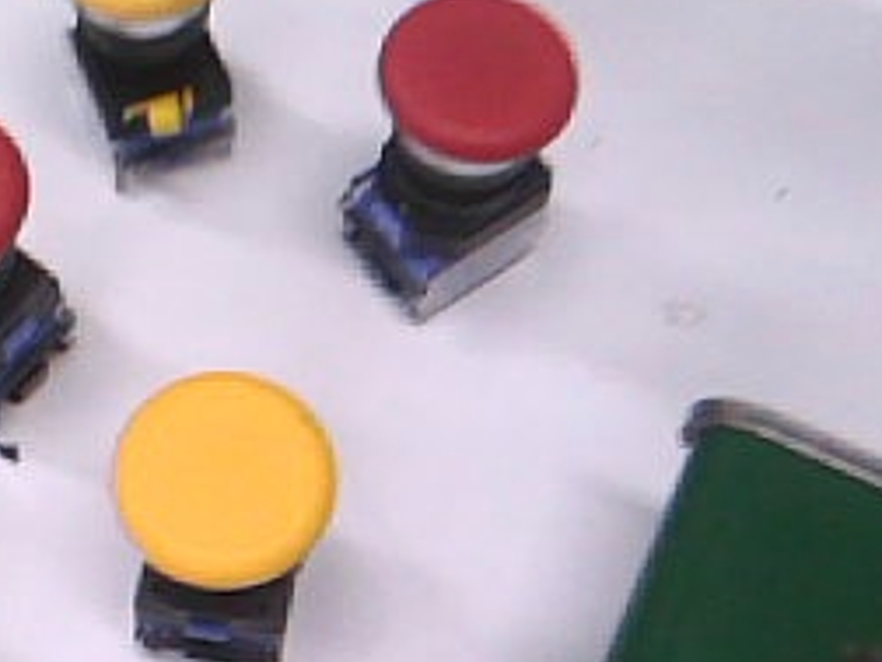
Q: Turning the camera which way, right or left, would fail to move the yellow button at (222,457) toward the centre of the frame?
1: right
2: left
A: 1
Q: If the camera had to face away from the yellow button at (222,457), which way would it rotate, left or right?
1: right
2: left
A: 1
